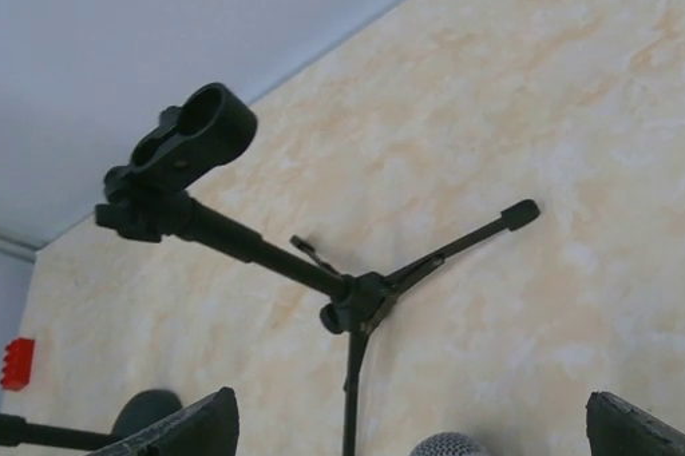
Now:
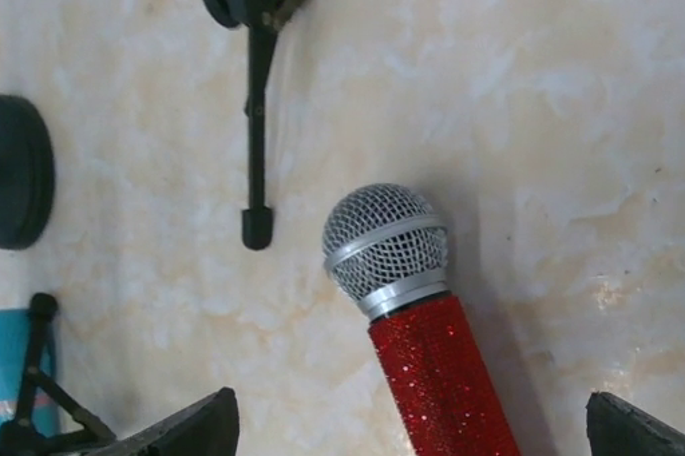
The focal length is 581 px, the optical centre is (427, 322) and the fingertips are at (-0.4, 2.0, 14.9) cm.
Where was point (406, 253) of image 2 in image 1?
out of view
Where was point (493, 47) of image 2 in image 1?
[521, 335]
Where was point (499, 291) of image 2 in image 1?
out of view
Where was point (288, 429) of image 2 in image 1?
out of view
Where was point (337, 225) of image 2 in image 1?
out of view
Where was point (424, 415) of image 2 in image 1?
out of view
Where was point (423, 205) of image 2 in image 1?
[478, 446]
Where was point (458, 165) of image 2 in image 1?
[503, 417]
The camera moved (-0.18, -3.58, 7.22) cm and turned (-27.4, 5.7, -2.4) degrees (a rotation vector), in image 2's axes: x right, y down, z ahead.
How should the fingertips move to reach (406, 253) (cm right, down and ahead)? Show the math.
Same point in image 1: out of view, so can't triangulate
Depth by eye ≈ 21.6 cm
Right of the camera = (x - centre x) × depth / focal length = (406 - 427) × 21.6 / 581 = -0.8 cm
Down from the camera = (y - centre y) × depth / focal length = (253 - 322) × 21.6 / 581 = -2.6 cm
Offset = (right, down, depth) - fingertips = (-0.8, -2.6, 21.6) - (-0.4, 2.0, 14.9) = (-0.4, -4.6, 6.7) cm
If I closed now, would that point be between the fingertips? no
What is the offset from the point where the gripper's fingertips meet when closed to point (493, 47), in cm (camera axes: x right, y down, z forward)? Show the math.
Same point in image 1: (521, 335)
Lens distortion: small
Without the rotation = (521, 335) rotated by (27.4, -5.7, 2.4) degrees = (474, 42)
Parallax in x = 474 - 493 = -19 px
Pixels from centre = 474 - 427 = 47 px
Depth = (focal length × move right - pixels from centre × move ahead) / parallax = (581 × (-0.18) - 47 × 7.22) / (-19) = (-104.58 - 339.34) / (-19) = -443.92 / (-19) = 23.4 cm
Right of the camera = (x - centre x) × depth / focal length = (493 - 427) × 23.4 / 581 = 2.7 cm
Down from the camera = (y - centre y) × depth / focal length = (47 - 322) × 23.4 / 581 = -11.1 cm
Offset = (right, down, depth) - fingertips = (2.7, -11.1, 23.4) - (-0.4, 2.0, 14.9) = (3.1, -13.1, 8.5) cm
If I closed now, would that point be between the fingertips? no
